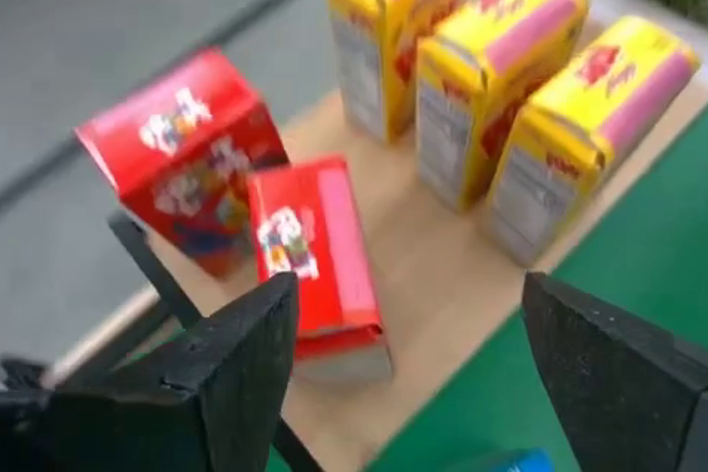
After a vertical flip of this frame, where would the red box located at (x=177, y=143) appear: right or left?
left
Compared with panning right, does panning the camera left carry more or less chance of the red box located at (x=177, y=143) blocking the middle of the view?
more
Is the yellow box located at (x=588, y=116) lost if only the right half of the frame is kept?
no
